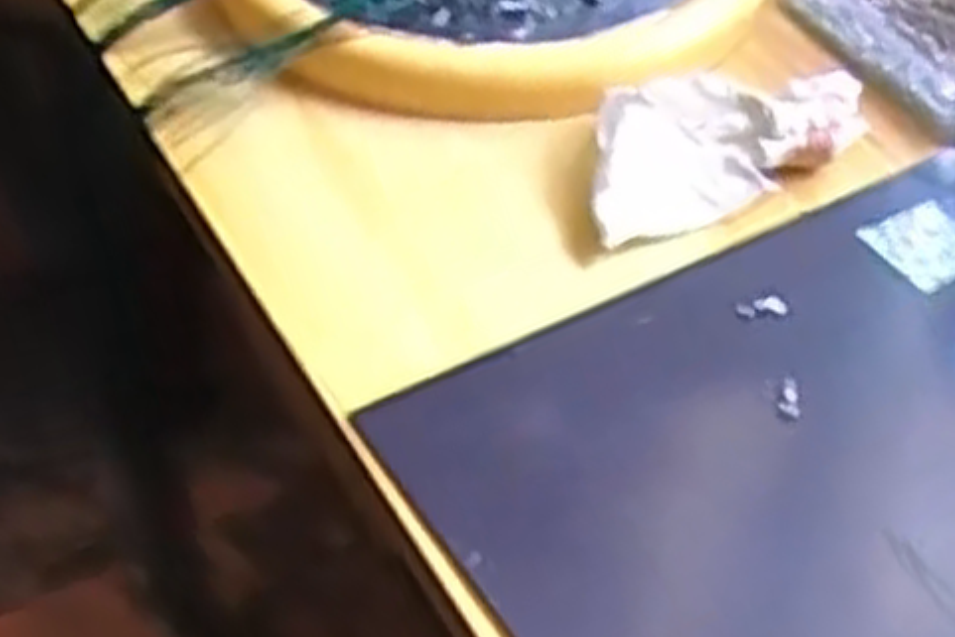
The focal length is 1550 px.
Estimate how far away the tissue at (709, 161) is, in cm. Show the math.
Opposite edges: (591, 180), (864, 119)
True size ≈ 7.8 cm
Size in the image = √((864 − 591)² + (180 − 119)²) = 280 px
Distance from the camera = focal length × true size ÷ size in the image = 1550 × 7.8 ÷ 280 = 43.2 cm
